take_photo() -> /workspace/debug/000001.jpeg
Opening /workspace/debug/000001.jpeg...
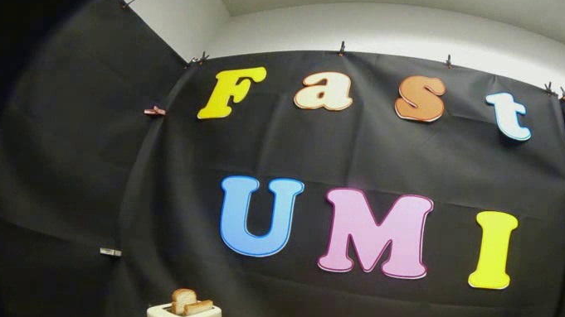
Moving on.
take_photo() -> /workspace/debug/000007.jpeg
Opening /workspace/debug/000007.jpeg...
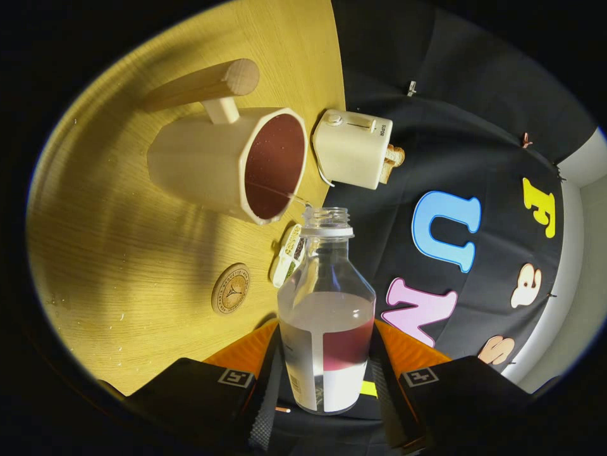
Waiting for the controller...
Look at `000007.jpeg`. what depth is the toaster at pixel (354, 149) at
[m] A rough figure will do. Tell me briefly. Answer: 0.38 m or so.
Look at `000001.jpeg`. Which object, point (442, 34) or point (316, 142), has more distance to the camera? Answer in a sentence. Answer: That's point (442, 34).
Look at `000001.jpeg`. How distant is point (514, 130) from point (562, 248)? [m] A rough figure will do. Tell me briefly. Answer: Close to 0.57 m.
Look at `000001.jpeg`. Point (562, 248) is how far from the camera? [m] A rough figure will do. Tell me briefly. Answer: Approximately 0.50 m.
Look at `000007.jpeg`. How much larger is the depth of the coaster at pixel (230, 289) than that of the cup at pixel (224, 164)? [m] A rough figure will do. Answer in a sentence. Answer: The gap is 0.19 m.
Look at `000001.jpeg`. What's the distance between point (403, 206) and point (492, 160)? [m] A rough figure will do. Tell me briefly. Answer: Around 0.39 m, point to point.
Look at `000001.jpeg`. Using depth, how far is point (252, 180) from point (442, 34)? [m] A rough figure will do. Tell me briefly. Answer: roughly 1.33 m
